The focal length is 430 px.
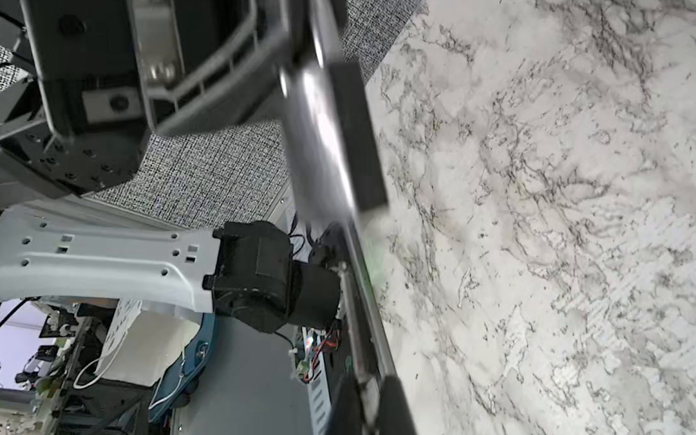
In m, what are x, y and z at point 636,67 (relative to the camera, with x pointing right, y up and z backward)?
(0.202, 0.099, -0.278)

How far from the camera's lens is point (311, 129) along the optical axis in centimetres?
8.2

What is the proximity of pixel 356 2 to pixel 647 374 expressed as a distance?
1.841 ft

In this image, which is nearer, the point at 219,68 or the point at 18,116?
the point at 219,68

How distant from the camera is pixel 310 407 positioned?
0.51 meters

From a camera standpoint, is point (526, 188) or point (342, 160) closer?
point (342, 160)

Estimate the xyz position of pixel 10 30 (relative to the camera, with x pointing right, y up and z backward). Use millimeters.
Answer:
(-159, 84, -205)

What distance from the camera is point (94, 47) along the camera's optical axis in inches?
5.18

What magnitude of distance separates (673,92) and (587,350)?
16.1cm

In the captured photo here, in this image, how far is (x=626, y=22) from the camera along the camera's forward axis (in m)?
0.29

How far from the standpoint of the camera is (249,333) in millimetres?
708

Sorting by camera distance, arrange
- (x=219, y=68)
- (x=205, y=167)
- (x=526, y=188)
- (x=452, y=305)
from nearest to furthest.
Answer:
1. (x=219, y=68)
2. (x=526, y=188)
3. (x=452, y=305)
4. (x=205, y=167)

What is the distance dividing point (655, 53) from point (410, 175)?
25.2 centimetres

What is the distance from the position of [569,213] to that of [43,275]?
16.77 inches

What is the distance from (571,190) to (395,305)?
0.651ft

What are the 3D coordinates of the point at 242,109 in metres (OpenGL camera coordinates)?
(-0.031, 0.030, -0.126)

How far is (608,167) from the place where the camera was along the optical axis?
0.28 m

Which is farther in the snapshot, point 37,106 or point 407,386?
point 407,386

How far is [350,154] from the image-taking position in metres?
0.08

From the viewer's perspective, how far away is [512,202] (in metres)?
0.34

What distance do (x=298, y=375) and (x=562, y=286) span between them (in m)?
0.34

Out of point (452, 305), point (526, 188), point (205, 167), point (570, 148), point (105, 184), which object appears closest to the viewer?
point (105, 184)

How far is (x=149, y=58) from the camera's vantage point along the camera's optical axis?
0.422 feet
